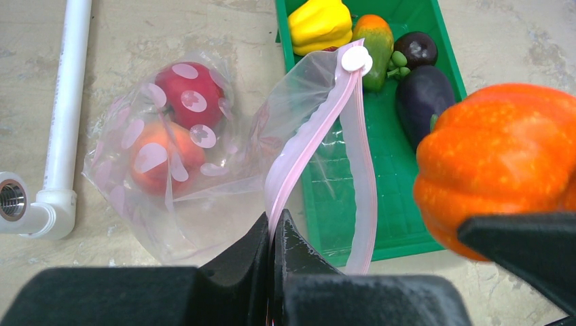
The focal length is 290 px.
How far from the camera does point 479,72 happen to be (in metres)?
0.493

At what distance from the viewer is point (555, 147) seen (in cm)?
10.1

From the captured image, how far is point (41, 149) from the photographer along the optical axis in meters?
0.332

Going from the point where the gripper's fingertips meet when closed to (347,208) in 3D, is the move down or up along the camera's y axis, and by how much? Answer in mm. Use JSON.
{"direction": "down", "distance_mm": 31}

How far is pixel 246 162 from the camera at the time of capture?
36.3 cm

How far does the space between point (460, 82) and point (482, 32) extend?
211mm

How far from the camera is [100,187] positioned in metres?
0.316

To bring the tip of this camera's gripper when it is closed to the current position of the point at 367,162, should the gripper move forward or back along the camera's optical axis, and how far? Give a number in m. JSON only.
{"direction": "forward", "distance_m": 0.029}

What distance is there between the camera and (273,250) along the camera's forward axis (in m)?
0.091

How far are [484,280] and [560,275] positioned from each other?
0.356 metres

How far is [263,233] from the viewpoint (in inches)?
4.17

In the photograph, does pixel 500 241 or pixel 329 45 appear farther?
pixel 329 45

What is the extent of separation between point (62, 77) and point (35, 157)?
0.314 ft

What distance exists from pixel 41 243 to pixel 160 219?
12.2 cm

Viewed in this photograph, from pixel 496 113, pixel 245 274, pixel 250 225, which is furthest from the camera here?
pixel 250 225

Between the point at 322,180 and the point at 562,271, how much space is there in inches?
11.47

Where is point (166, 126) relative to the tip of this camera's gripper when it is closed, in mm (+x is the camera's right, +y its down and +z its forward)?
(-108, -60, 118)

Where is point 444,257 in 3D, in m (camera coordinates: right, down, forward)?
(0.203, 0.122, 0.387)

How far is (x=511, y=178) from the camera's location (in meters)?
0.101

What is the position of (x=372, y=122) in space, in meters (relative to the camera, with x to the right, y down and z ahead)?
(0.116, -0.062, 0.422)

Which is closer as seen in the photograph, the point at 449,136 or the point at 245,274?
the point at 245,274

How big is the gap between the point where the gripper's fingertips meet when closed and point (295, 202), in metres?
0.218

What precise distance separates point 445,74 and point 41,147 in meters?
0.507

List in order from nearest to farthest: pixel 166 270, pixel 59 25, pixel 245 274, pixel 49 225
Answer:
pixel 166 270 < pixel 245 274 < pixel 49 225 < pixel 59 25

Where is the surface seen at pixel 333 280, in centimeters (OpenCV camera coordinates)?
(0.5, 1.3, 3.2)

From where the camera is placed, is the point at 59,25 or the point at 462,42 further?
the point at 462,42

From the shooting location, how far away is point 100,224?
32.1cm
